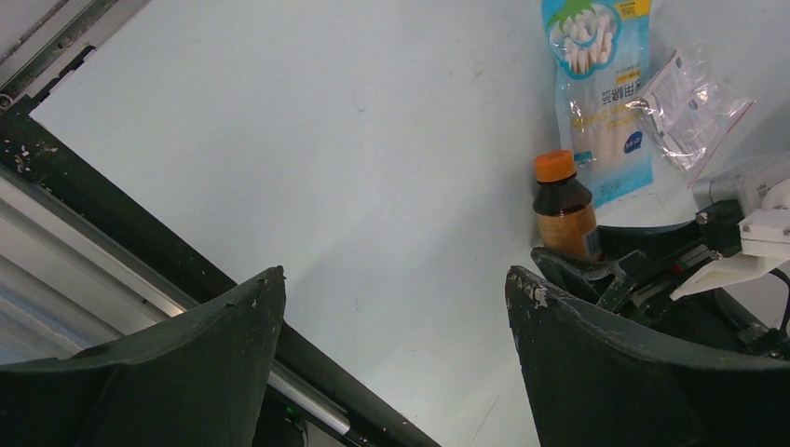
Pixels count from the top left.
* **approach-axis distance from the fingertips to the orange cap at pixel 555,168:** 144 mm
* **the orange cap at pixel 555,168 sideways correction:** 120 mm right
